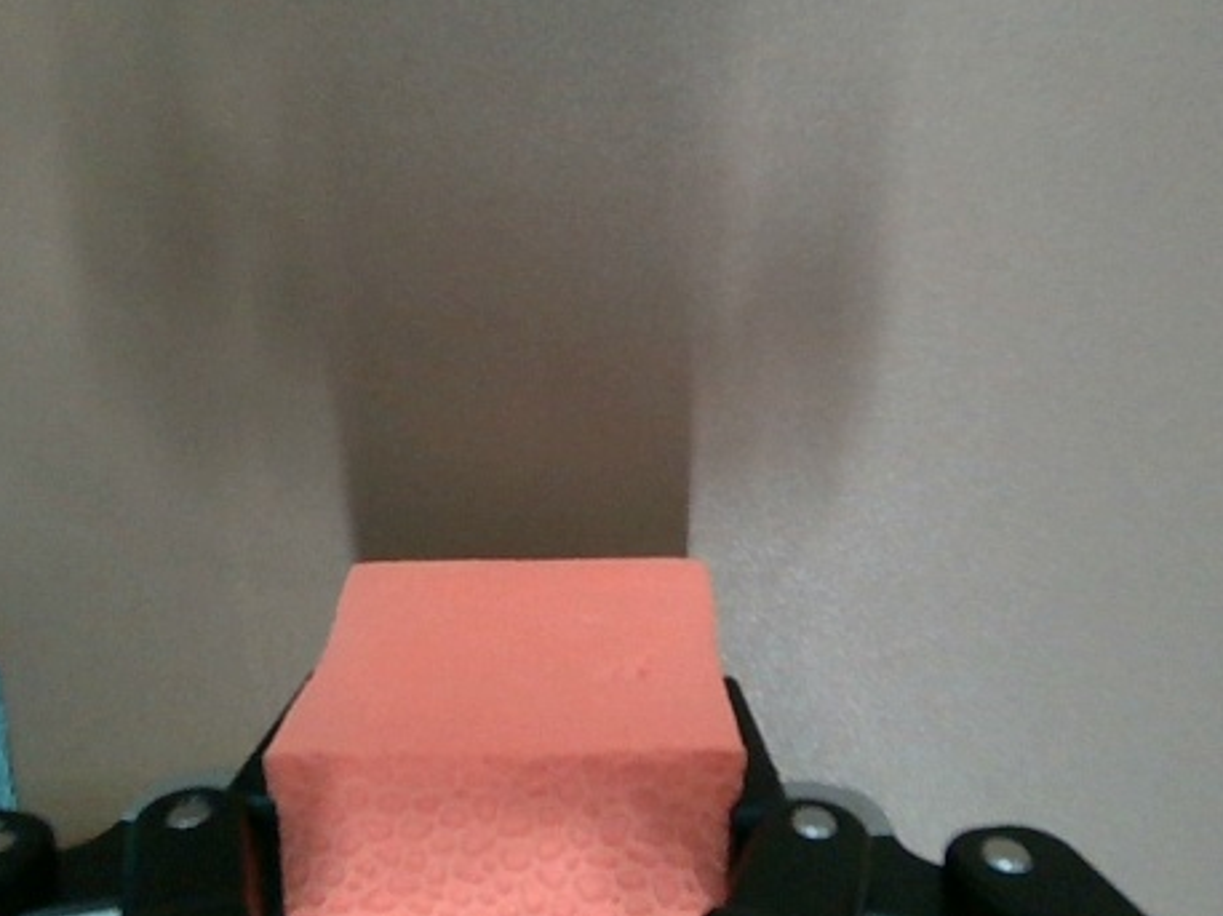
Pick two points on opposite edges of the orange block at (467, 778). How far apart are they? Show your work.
Real size: about 5.6 cm
Edges: (268, 778), (741, 778)
Size in the image = 741 - 268 = 473 px
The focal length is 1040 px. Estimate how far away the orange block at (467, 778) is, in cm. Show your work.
Depth = focal length * real size / size in the image = 1040 * 5.6 / 473 = 12.3 cm
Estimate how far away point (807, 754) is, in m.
0.201
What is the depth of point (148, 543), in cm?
20.2
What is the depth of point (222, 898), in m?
0.097
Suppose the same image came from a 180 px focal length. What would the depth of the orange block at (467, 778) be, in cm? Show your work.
Depth = focal length * real size / size in the image = 180 * 5.6 / 473 = 2.1 cm
